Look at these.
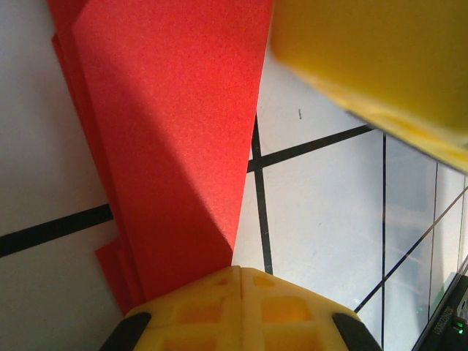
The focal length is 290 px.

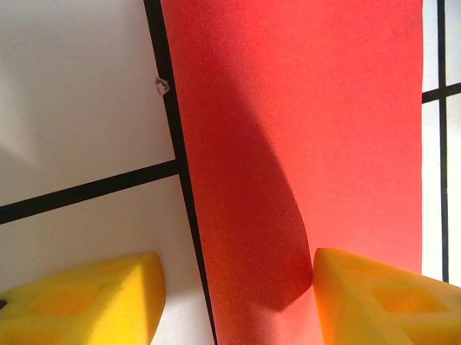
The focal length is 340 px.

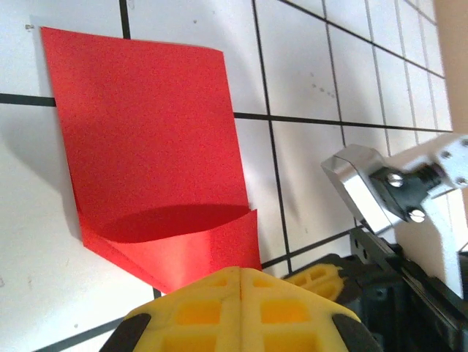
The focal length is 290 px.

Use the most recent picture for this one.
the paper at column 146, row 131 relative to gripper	Left 0.046 meters / up 0.027 meters / forward 0.074 meters.
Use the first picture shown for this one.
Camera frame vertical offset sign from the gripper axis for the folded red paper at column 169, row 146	Up.
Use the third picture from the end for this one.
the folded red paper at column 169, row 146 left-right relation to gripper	Left.
